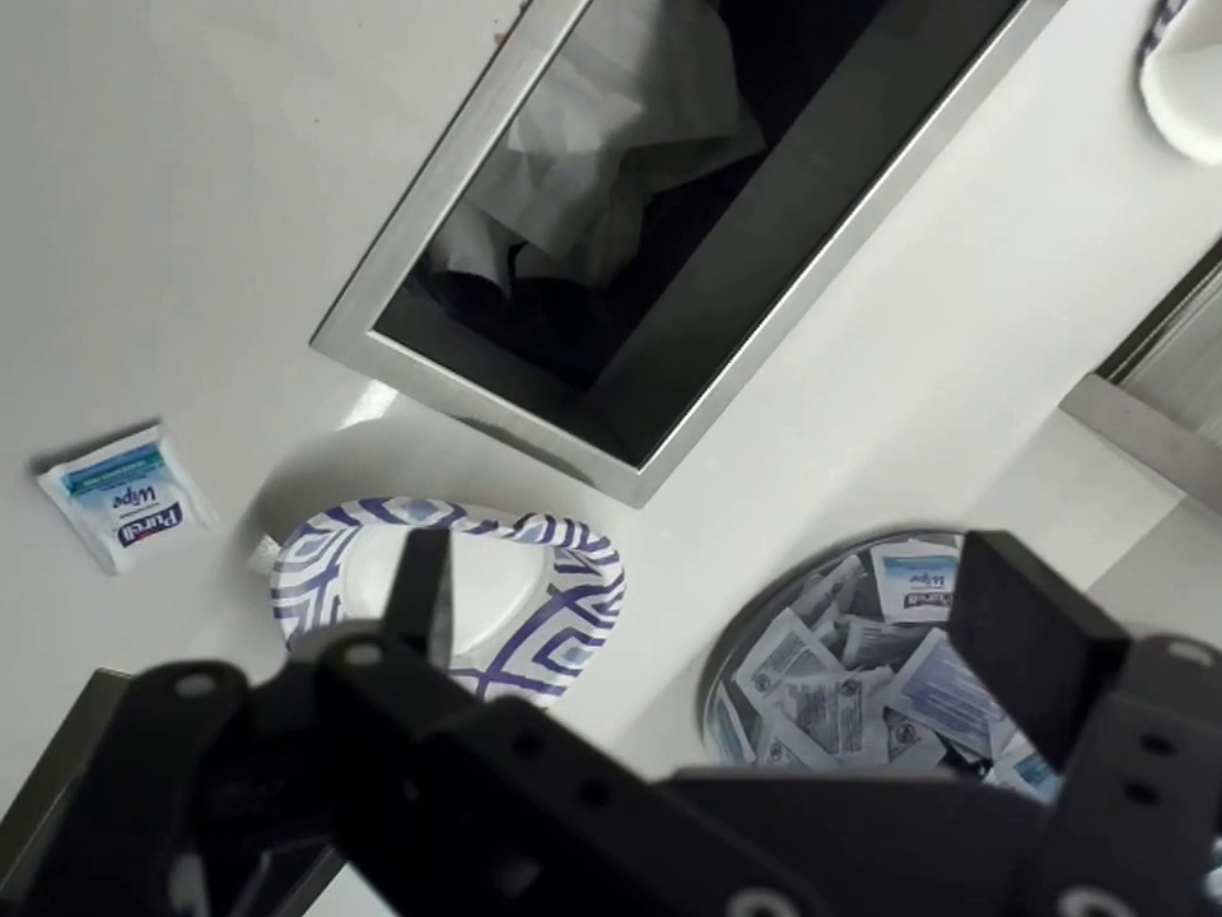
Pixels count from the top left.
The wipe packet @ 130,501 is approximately 2 in in width.
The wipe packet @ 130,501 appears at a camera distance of 15 in.
